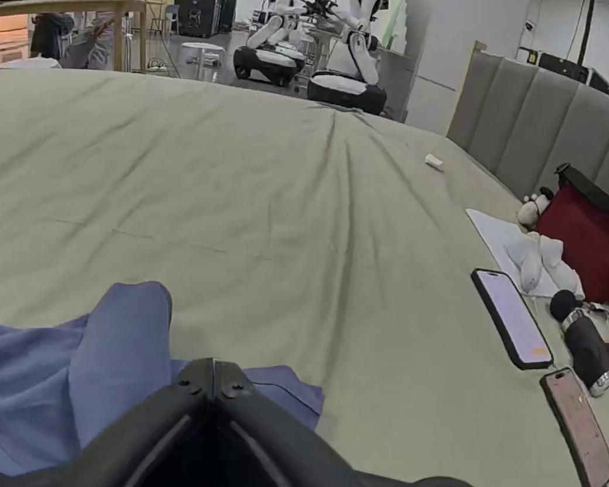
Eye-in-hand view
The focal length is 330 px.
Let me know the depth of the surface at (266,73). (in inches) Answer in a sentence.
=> Seen from the camera, the surface at (266,73) lies at a depth of 129.4 in.
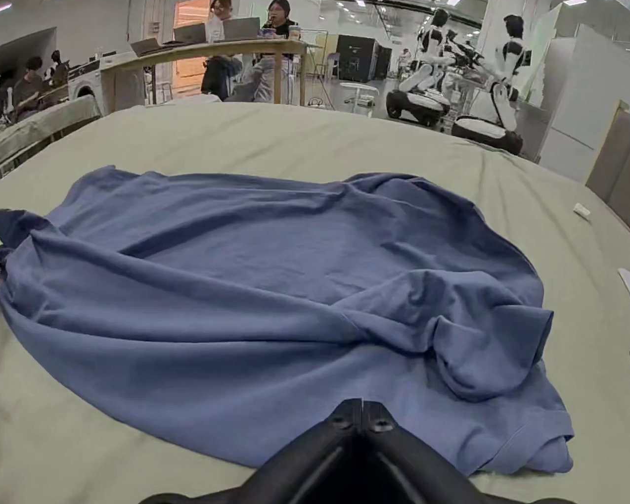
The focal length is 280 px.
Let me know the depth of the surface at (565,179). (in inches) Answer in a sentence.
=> Seen from the camera, the surface at (565,179) lies at a depth of 26.2 in.
